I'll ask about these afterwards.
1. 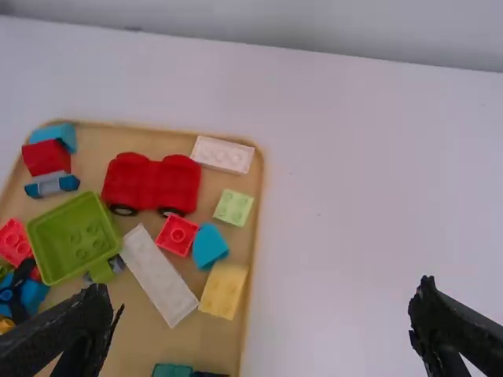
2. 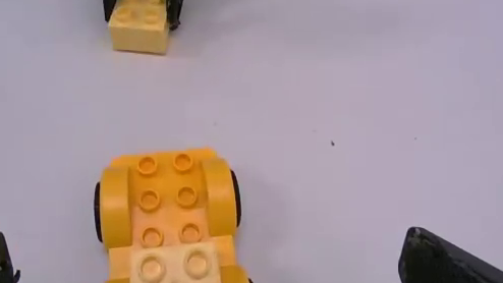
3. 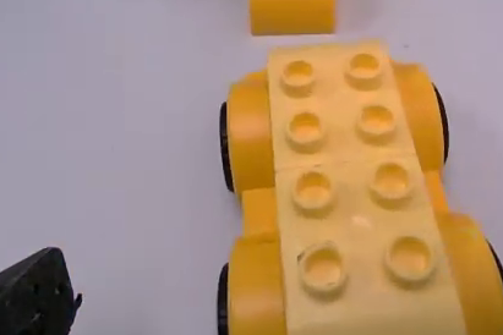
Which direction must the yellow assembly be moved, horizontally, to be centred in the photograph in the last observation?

left

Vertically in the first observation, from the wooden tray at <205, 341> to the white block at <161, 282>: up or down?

up

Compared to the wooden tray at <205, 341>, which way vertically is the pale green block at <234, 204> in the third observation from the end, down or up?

up

